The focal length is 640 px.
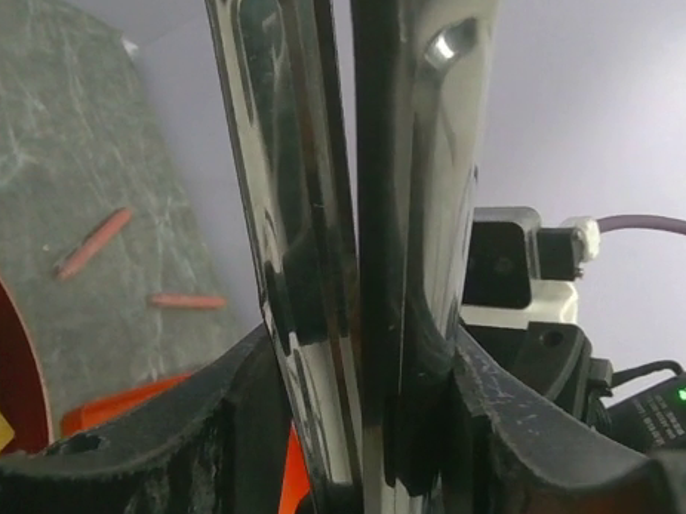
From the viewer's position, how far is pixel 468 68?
76 millimetres

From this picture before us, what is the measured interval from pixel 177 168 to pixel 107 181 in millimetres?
160

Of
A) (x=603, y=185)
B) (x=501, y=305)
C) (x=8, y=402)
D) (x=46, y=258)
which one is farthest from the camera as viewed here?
(x=603, y=185)

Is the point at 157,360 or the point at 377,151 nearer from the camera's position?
the point at 377,151

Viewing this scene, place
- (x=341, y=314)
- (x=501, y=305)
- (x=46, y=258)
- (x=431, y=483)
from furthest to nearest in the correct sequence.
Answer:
1. (x=46, y=258)
2. (x=501, y=305)
3. (x=431, y=483)
4. (x=341, y=314)

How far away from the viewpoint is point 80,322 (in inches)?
18.94

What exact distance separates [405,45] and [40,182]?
1.626 feet

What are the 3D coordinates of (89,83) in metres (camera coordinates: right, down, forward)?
(-0.246, -0.170, 0.641)

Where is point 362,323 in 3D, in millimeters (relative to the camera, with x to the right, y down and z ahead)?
(3, 10, 98)

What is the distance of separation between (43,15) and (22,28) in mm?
49

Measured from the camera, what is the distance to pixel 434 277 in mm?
94

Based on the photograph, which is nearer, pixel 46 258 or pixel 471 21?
pixel 471 21

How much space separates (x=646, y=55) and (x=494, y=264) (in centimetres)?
53.5

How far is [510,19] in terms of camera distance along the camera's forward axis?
0.712 m

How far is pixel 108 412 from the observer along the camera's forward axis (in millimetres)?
456

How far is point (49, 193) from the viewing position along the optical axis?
0.513m

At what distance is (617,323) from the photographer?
2.268ft

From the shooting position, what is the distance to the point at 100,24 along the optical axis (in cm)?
71.9

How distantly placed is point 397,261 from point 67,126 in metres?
0.552

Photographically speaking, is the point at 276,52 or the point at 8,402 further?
the point at 8,402

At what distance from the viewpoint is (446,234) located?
3.55 inches

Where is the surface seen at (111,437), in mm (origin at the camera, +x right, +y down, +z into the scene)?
(-28, 22, 79)

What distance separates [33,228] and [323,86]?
44.9 cm
